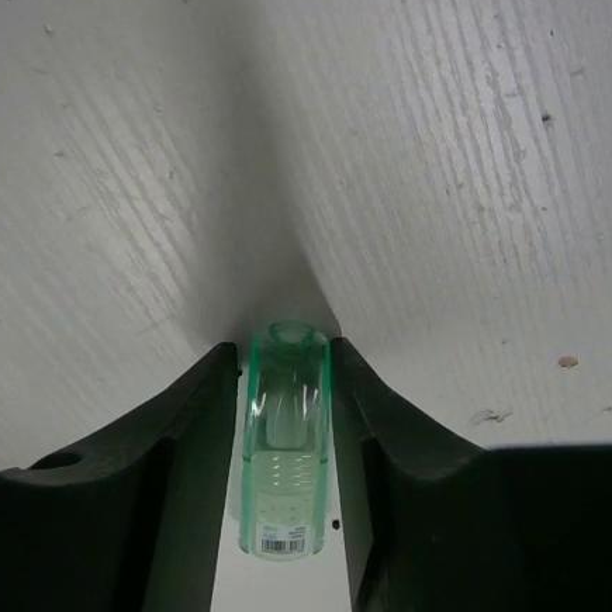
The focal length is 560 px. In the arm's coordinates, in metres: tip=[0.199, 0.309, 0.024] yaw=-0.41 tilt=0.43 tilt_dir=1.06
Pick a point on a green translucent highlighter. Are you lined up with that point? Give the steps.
Green translucent highlighter: at (289, 386)
Going straight down, the gripper lands at: (283, 350)
Gap right in the image ≈ 0.001 m
Gap up in the image ≈ -0.002 m
Image right, in the arm's axes = (cos(yaw), sin(yaw)) = (cos(-0.41), sin(-0.41)) = (0.917, -0.399)
Image up, in the arm's axes = (-sin(yaw), cos(yaw)) = (0.399, 0.917)
Move = gap right · image right + gap up · image up = 0.001 · (0.917, -0.399) + (-0.002) · (0.399, 0.917) = (0.000, -0.002) m
Target = tip + move = (0.199, 0.309) + (0.000, -0.002) = (0.199, 0.307) m
Length of the move = √(0.000² + (-0.002)²) = 0.002 m
Lined up (within 0.02 m)? 0.002 < 0.02, so yes
